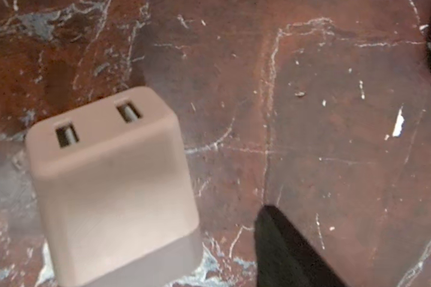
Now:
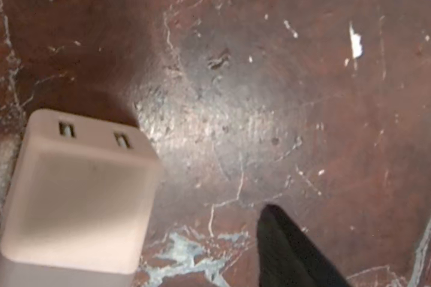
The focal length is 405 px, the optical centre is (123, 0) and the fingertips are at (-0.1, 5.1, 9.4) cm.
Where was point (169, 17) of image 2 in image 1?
[282, 34]
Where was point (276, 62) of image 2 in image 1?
[340, 114]
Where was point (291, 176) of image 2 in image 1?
[310, 223]
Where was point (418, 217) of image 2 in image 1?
out of view
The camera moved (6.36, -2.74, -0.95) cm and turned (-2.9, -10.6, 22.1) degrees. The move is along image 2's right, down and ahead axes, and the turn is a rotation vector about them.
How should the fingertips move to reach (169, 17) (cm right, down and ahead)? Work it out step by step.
Match in image 1: (282, 34)
Lens distortion: small
Without the rotation = (282, 34) rotated by (2.9, 10.6, -22.1) degrees = (372, -67)
Parallax in x = 372 - 169 = 203 px
Pixels from centre = 372 - 123 = 249 px
Depth = (focal length · move right - pixels from centre · move ahead) / parallax = (405 · 6.36 - 249 · (-0.95)) / 203 = (2575.8 - (-236.55)) / 203 = 2812.35 / 203 = 13.9 cm
Right of the camera = (x - centre x) · depth / focal length = (169 - 123) · 13.9 / 405 = 1.6 cm
Down from the camera = (y - centre y) · depth / focal length = (17 - 0) · 13.9 / 405 = 0.6 cm
Offset = (right, down, depth) - fingertips = (1.6, 0.6, 13.9) - (-0.1, 5.1, 9.4) = (1.7, -4.5, 4.5) cm
Is that point where the fingertips would close? no
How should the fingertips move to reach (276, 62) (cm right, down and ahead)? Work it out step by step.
Match in image 1: (340, 114)
Lens distortion: small
Without the rotation = (340, 114) rotated by (2.9, 10.6, -22.1) degrees = (473, -10)
Parallax in x = 473 - 276 = 197 px
Pixels from centre = 473 - 123 = 350 px
Depth = (focal length · move right - pixels from centre · move ahead) / parallax = (405 · 6.36 - 350 · (-0.95)) / 197 = (2575.8 - (-332.5)) / 197 = 2908.3 / 197 = 14.8 cm
Right of the camera ≈ 5.6 cm
Down from the camera ≈ 2.1 cm
Offset = (right, down, depth) - fingertips = (5.6, 2.1, 14.8) - (-0.1, 5.1, 9.4) = (5.7, -3.0, 5.4) cm
Is that point where the fingertips would close? no
